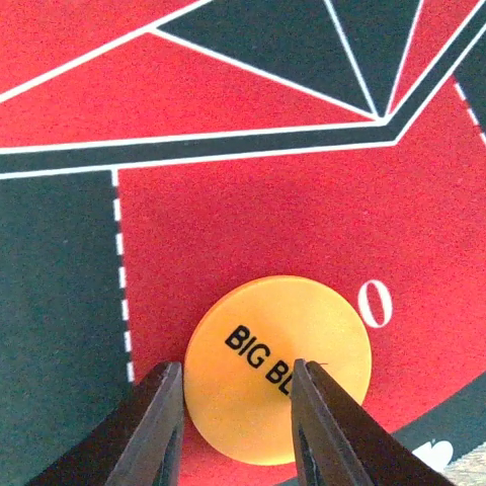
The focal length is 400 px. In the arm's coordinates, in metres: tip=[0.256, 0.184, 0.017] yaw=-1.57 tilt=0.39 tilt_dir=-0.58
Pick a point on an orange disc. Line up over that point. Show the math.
Orange disc: pixel (274, 321)
Spot straight below the gripper: (237, 385)
Offset right in the image: about 0.009 m
Offset up in the image: about 0.016 m
Image right, in the arm's axes = (cos(yaw), sin(yaw)) = (cos(-1.57), sin(-1.57)) = (0.001, -1.000)
Image up, in the arm's axes = (-sin(yaw), cos(yaw)) = (1.000, 0.001)
Move = offset right * image right + offset up * image up = 0.009 * (0.001, -1.000) + 0.016 * (1.000, 0.001) = (0.016, -0.009) m
New position = tip + move = (0.256, 0.184) + (0.016, -0.009) = (0.272, 0.175) m
Length of the move = sqrt(0.016^2 + (-0.009)^2) = 0.018 m
Lined up already (within 0.02 m)? 0.018 < 0.02, so yes
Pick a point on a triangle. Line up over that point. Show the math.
Triangle: pixel (288, 39)
Spot straight below the gripper: (237, 385)
Offset right in the image: about 0.012 m
Offset up in the image: about 0.081 m
Image right, in the arm's axes = (cos(yaw), sin(yaw)) = (cos(-1.57), sin(-1.57)) = (0.001, -1.000)
Image up, in the arm's axes = (-sin(yaw), cos(yaw)) = (1.000, 0.001)
Move = offset right * image right + offset up * image up = 0.012 * (0.001, -1.000) + 0.081 * (1.000, 0.001) = (0.081, -0.012) m
New position = tip + move = (0.256, 0.184) + (0.081, -0.012) = (0.337, 0.172) m
Length of the move = sqrt(0.081^2 + (-0.012)^2) = 0.082 m
Lined up already (within 0.02 m)? 0.082 >= 0.02, so no
